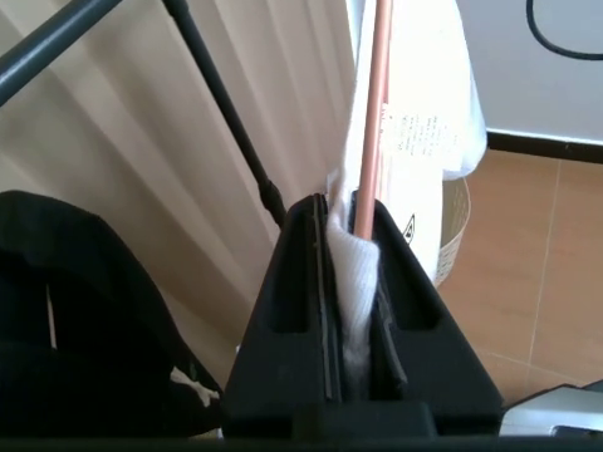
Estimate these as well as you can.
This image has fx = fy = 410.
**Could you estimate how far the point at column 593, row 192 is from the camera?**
roughly 134.7 centimetres

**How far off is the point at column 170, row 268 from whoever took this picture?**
roughly 93.5 centimetres

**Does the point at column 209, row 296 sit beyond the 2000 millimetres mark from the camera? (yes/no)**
no

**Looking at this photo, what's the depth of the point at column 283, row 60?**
roughly 103.7 centimetres

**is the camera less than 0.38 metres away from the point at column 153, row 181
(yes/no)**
no

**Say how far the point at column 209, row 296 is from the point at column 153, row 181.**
roughly 38.7 centimetres

